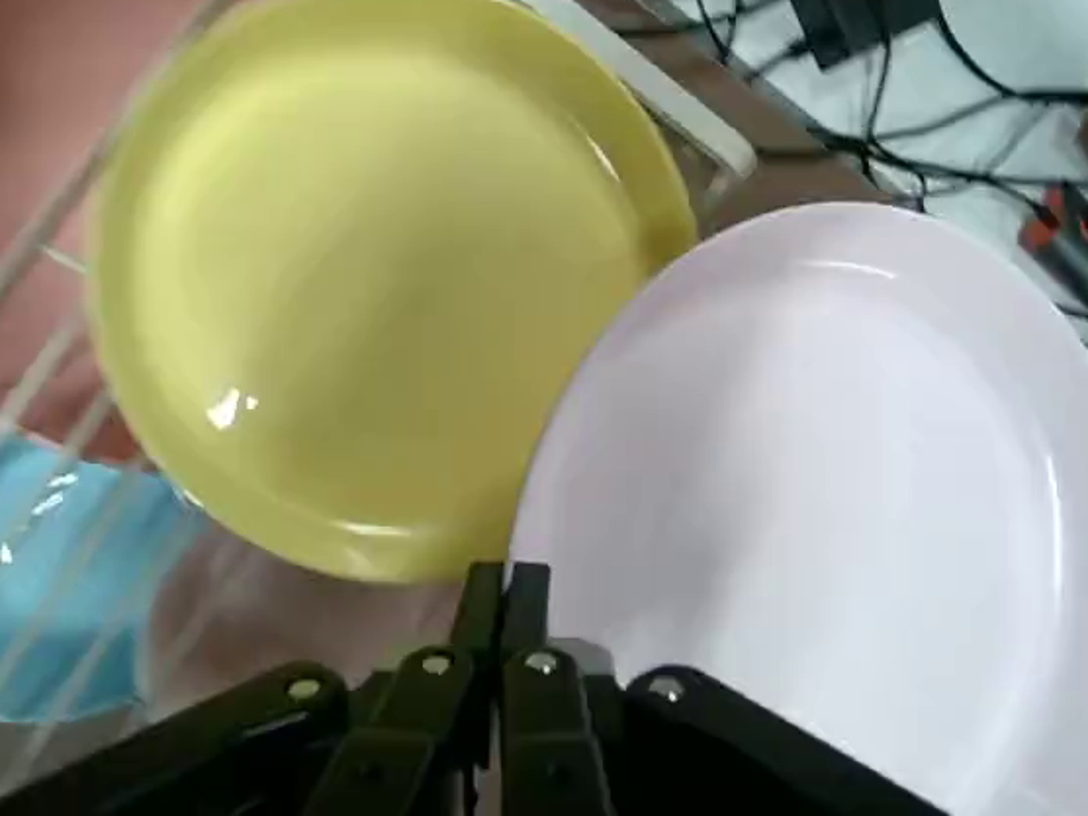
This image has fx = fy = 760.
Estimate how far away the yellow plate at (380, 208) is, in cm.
22.7
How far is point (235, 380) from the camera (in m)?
0.224
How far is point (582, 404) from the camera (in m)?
0.178
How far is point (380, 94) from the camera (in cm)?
23.9
